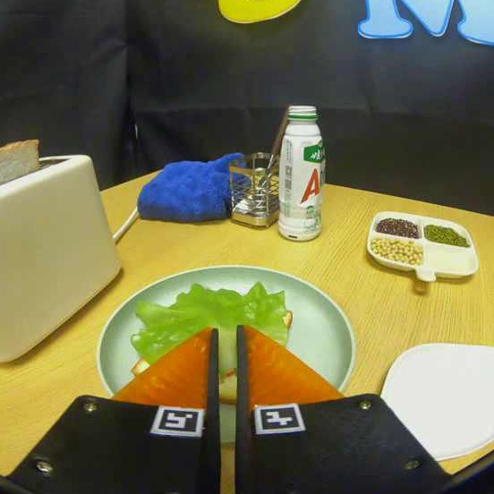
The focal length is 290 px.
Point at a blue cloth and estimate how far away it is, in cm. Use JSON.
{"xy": [188, 192], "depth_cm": 51.0}
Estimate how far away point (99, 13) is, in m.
0.776
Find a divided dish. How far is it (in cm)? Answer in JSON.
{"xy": [423, 245], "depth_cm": 34.7}
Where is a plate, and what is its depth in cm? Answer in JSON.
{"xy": [321, 328], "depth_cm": 24.1}
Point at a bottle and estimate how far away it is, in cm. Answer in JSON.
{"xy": [300, 171], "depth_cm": 37.5}
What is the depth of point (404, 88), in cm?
44.2
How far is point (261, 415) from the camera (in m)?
0.063
